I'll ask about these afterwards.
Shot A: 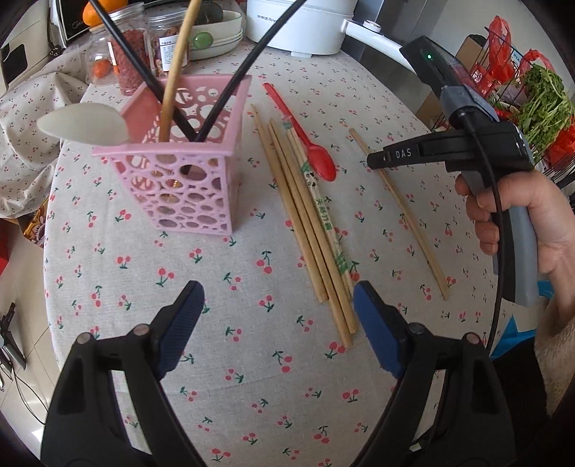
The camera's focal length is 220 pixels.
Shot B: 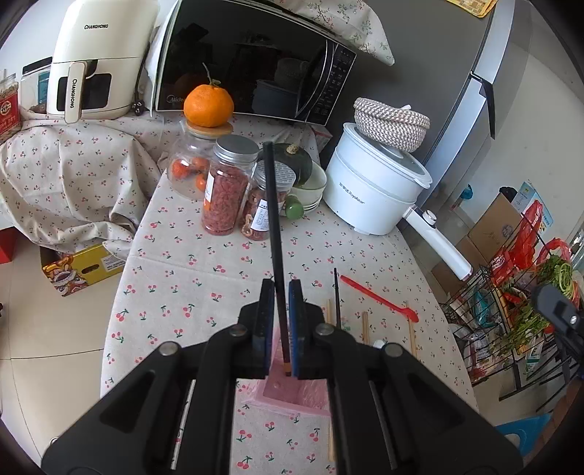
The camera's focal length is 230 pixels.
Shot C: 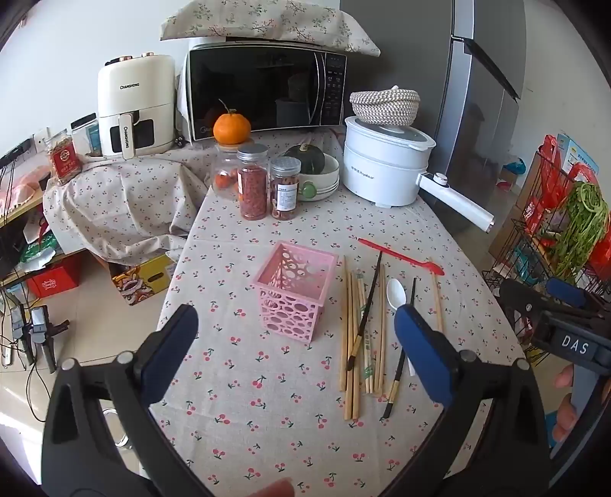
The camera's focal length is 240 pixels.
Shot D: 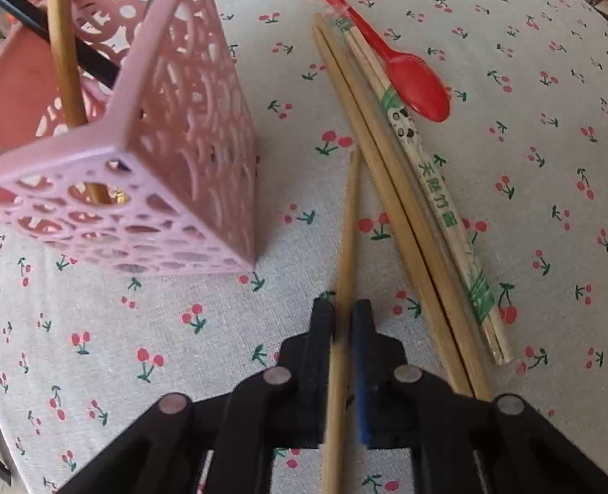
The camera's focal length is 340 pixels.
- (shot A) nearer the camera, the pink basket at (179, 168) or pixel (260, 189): pink basket at (179, 168)
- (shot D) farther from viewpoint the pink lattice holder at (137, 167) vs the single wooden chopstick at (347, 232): single wooden chopstick
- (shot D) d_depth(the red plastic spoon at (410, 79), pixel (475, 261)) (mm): 23
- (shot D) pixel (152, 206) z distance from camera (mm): 68
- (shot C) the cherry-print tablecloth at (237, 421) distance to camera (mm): 199
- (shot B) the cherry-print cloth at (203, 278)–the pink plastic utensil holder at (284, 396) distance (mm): 183
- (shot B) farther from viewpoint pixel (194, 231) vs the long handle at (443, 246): long handle at (443, 246)
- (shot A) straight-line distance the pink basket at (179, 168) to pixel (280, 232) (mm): 104
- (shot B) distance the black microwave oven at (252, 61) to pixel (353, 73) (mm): 475
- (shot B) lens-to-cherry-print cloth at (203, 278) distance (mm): 283
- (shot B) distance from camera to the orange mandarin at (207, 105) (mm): 287
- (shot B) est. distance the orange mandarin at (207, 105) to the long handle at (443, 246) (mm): 517
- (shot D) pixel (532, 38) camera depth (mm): 161
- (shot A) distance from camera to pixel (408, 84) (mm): 1031
